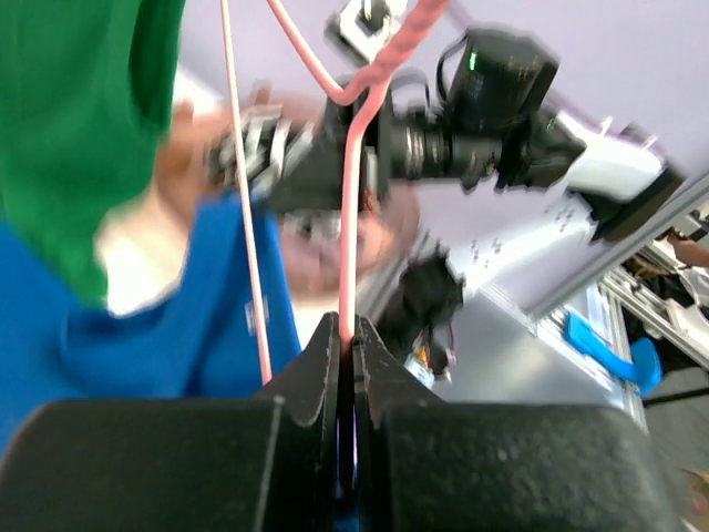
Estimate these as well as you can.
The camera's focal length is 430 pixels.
### Under 15 cm from the camera, the spot at pixel 232,283? (Y/N)
N

### In this picture, how far from the camera is the spot at pixel 610,263? Answer in cm. Digits only.
77.5

### What's the camera's distance to the spot at pixel 288,135? Answer in cm. Digits only.
61.6

### The spot at pixel 74,81 is how far from the camera? Answer in cm. Digits only.
37.5

### Tell me how far into the scene the spot at pixel 133,298 sits, measured from the camera. Answer in cm. Digits only.
48.9

### What's the distance from my viewpoint to the spot at pixel 390,396? Answer in cm. Digits only.
8.1

### Could you tell me how far apart the spot at pixel 610,263 and the spot at pixel 133,298 really are? Answer in cm. Digits only.
77.1

### What's the depth of the spot at pixel 606,252 in this frame? Answer in cm. Digits only.
78.0

